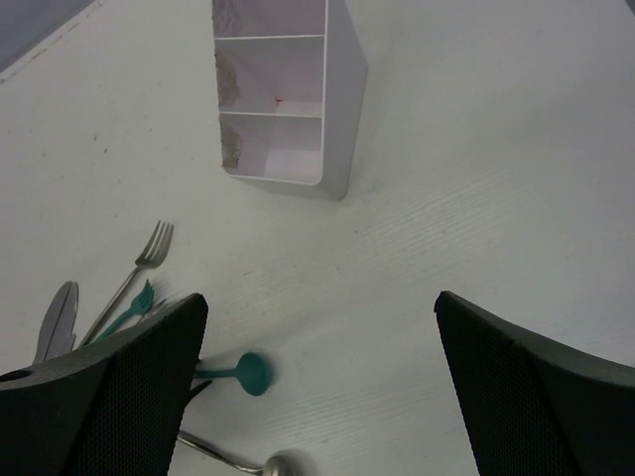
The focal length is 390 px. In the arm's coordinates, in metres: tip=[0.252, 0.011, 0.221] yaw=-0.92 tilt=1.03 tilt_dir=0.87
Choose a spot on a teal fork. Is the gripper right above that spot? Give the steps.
Teal fork: pixel (142, 302)
Spot straight below the gripper: (406, 289)
Gap right in the picture ≈ -0.292 m
Gap up in the picture ≈ -0.017 m
Picture right, in the arm's axes = (cos(yaw), sin(yaw)) = (cos(-0.92), sin(-0.92)) = (0.606, -0.796)
Picture up, in the arm's axes = (-sin(yaw), cos(yaw)) = (0.796, 0.606)
Move = gap right × picture right + gap up × picture up = -0.292 × (0.606, -0.796) + (-0.017) × (0.796, 0.606) = (-0.190, 0.222) m
Goal = tip + move = (0.252, 0.011) + (-0.190, 0.222) = (0.062, 0.233) m
Length of the move = √((-0.190)² + 0.222²) = 0.292 m
Lined up (within 0.02 m)? 0.292 ≥ 0.02, so no
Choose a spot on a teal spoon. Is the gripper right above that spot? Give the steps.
Teal spoon: pixel (252, 371)
Spot straight below the gripper: (406, 289)
Gap right in the picture ≈ -0.144 m
Gap up in the picture ≈ -0.079 m
Picture right, in the arm's axes = (cos(yaw), sin(yaw)) = (cos(-0.92), sin(-0.92)) = (0.606, -0.796)
Picture up, in the arm's axes = (-sin(yaw), cos(yaw)) = (0.796, 0.606)
Move = gap right × picture right + gap up × picture up = -0.144 × (0.606, -0.796) + (-0.079) × (0.796, 0.606) = (-0.150, 0.067) m
Goal = tip + move = (0.252, 0.011) + (-0.150, 0.067) = (0.102, 0.078) m
Length of the move = √((-0.150)² + 0.067²) = 0.164 m
Lined up (within 0.02 m)? 0.164 ≥ 0.02, so no
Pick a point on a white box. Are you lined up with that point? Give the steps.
White box: pixel (292, 68)
Spot straight below the gripper: (406, 289)
Gap right in the picture ≈ -0.081 m
Gap up in the picture ≈ 0.186 m
Picture right, in the arm's axes = (cos(yaw), sin(yaw)) = (cos(-0.92), sin(-0.92)) = (0.606, -0.796)
Picture up, in the arm's axes = (-sin(yaw), cos(yaw)) = (0.796, 0.606)
Move = gap right × picture right + gap up × picture up = -0.081 × (0.606, -0.796) + 0.186 × (0.796, 0.606) = (0.099, 0.177) m
Goal = tip + move = (0.252, 0.011) + (0.099, 0.177) = (0.351, 0.188) m
Length of the move = √(0.099² + 0.177²) = 0.203 m
Lined up (within 0.02 m)? 0.203 ≥ 0.02, so no
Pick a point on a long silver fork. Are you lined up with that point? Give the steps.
Long silver fork: pixel (153, 255)
Spot straight below the gripper: (406, 289)
Gap right in the picture ≈ -0.279 m
Gap up in the picture ≈ 0.036 m
Picture right, in the arm's axes = (cos(yaw), sin(yaw)) = (cos(-0.92), sin(-0.92)) = (0.606, -0.796)
Picture up, in the arm's axes = (-sin(yaw), cos(yaw)) = (0.796, 0.606)
Move = gap right × picture right + gap up × picture up = -0.279 × (0.606, -0.796) + 0.036 × (0.796, 0.606) = (-0.140, 0.244) m
Goal = tip + move = (0.252, 0.011) + (-0.140, 0.244) = (0.112, 0.255) m
Length of the move = √((-0.140)² + 0.244²) = 0.281 m
Lined up (within 0.02 m)? 0.281 ≥ 0.02, so no
